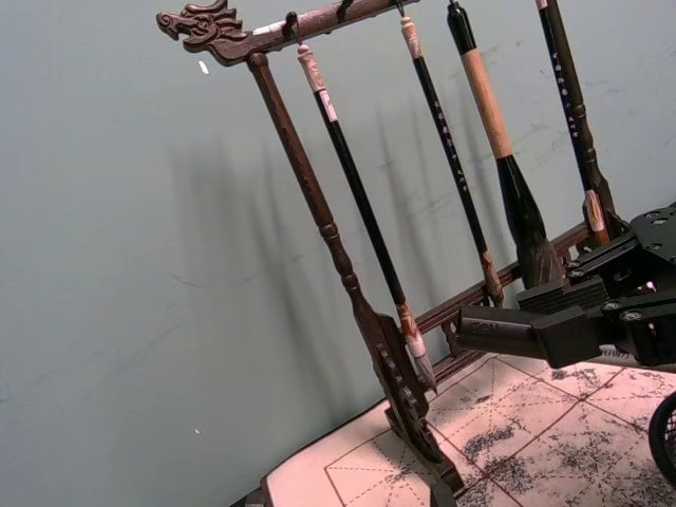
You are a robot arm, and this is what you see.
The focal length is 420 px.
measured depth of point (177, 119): 19 inches.
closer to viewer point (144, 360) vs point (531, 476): Point (531, 476).
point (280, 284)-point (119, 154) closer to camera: Point (119, 154).
